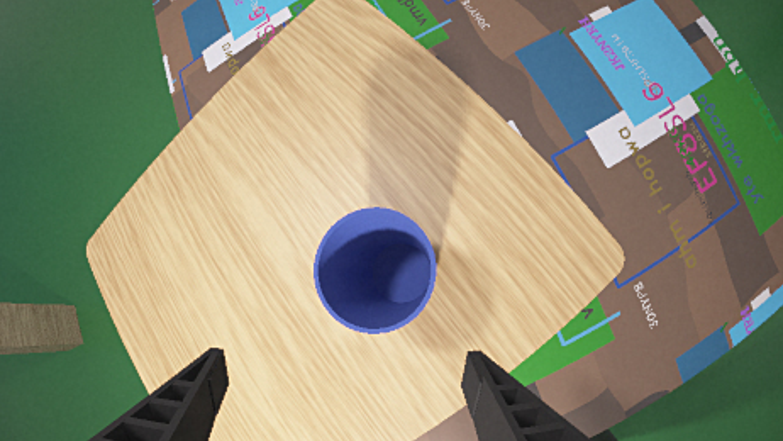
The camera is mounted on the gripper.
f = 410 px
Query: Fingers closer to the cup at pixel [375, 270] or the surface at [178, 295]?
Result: The cup at pixel [375, 270].
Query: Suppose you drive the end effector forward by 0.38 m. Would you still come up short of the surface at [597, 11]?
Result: No.
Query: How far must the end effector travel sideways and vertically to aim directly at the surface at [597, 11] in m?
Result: Right by 0.228 m, up by 0.184 m.
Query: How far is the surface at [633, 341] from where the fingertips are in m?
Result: Approximately 0.250 m.
